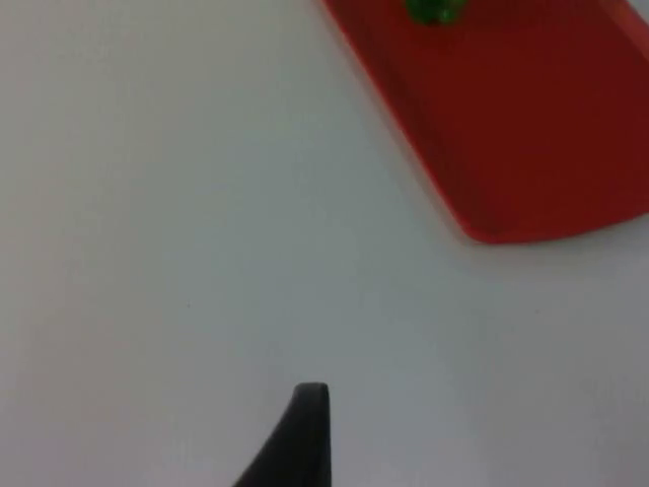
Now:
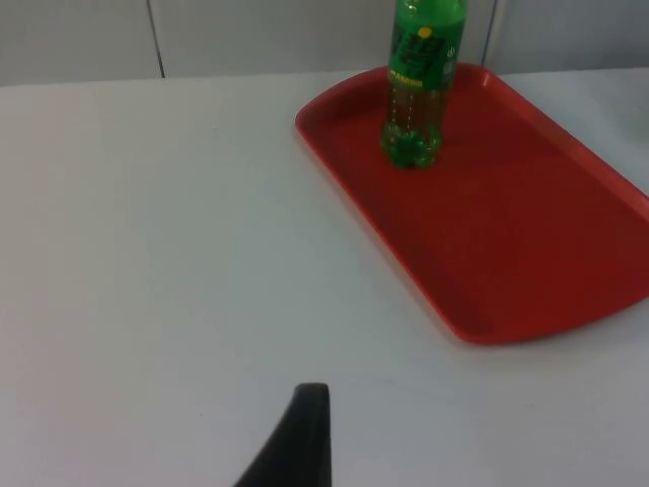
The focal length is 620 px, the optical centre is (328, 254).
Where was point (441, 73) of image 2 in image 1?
out of view
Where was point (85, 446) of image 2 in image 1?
[63, 333]
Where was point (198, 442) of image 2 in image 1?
[183, 334]
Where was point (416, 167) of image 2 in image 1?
[439, 23]
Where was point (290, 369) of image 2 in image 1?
[284, 260]
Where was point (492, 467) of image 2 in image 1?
[489, 375]
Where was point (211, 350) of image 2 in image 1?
[198, 234]
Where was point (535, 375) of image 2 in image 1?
[546, 280]
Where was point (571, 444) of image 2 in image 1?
[575, 356]
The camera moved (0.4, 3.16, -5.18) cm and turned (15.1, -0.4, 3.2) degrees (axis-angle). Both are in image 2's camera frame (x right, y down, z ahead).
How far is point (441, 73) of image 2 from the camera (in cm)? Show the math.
In image 1: out of view, so can't triangulate
Depth ≈ 55.3 cm
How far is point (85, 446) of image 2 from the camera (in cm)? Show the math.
In image 1: (63, 333)
Lens distortion: small
Without the rotation = (63, 333) rotated by (-15.1, 0.4, -3.2) degrees = (58, 525)
Parallax in y = 525 - 446 = 79 px
Pixels from centre = 525 - 254 = 271 px
Depth = (focal length · move down - pixels from centre · move ahead) / parallax = (620 · 3.16 - 271 · (-5.18)) / 79 = (1959.2 - (-1403.78)) / 79 = 3362.98 / 79 = 42.6 cm
